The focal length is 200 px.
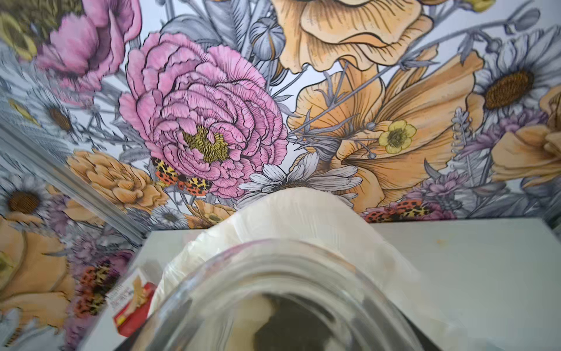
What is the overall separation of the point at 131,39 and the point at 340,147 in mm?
391

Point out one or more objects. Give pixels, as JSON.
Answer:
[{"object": "dark mass", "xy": [291, 328]}]

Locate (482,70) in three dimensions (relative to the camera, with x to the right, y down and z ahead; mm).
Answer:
(290, -147, 275)

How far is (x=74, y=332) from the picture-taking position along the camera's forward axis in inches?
21.68

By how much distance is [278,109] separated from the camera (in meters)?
0.354

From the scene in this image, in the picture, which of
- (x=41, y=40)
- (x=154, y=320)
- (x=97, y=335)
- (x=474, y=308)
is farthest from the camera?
(x=97, y=335)

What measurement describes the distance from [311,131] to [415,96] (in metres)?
0.170

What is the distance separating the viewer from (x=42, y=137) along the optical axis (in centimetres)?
47.1

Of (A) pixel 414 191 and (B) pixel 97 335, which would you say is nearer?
(A) pixel 414 191

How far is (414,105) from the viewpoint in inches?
12.54

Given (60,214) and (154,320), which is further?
(60,214)

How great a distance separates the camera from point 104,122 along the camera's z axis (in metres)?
0.419

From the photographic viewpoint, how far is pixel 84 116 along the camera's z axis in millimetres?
416

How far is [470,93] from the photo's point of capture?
29.6 centimetres

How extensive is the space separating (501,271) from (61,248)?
105.1cm

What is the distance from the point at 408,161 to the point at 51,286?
35.99 inches

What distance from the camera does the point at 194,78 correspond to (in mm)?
335

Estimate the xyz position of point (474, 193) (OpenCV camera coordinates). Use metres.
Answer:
(0.434, 0.020, 0.426)
